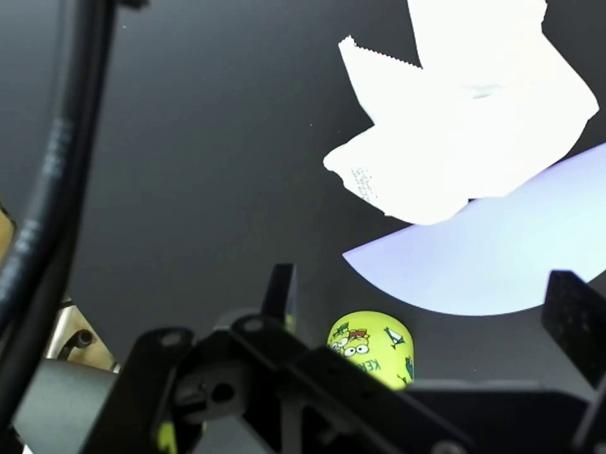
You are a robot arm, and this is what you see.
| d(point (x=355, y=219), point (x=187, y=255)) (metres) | 0.167 |
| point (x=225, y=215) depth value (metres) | 0.414 |
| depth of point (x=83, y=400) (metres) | 1.145 |
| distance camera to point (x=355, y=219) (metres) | 0.388 |
